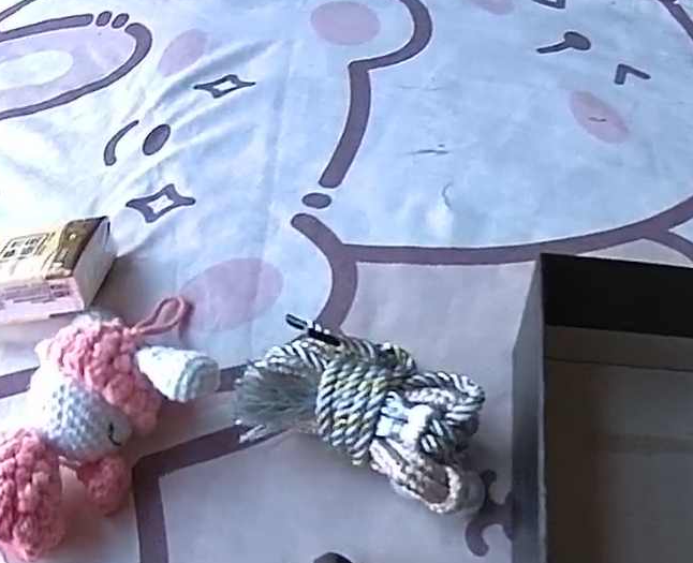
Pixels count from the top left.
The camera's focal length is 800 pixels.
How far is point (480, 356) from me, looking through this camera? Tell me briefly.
From where the picture was taken, point (480, 356) is about 13.5 inches away.

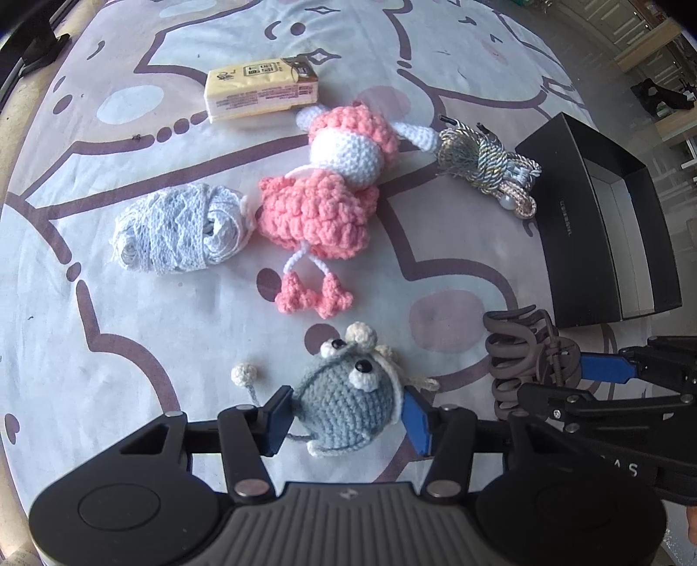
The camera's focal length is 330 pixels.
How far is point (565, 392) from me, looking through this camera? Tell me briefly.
From where the picture was taken, point (565, 392) is about 5.5 inches away.

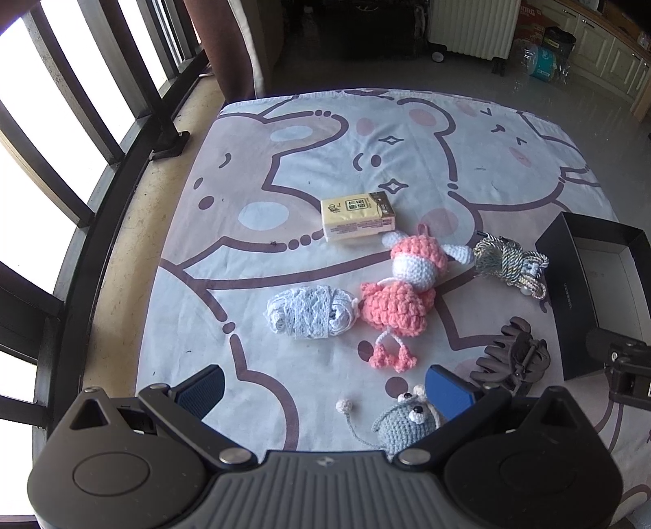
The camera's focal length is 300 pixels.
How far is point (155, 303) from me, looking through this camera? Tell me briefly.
From where the picture was taken, point (155, 303) is about 13.1 inches away.

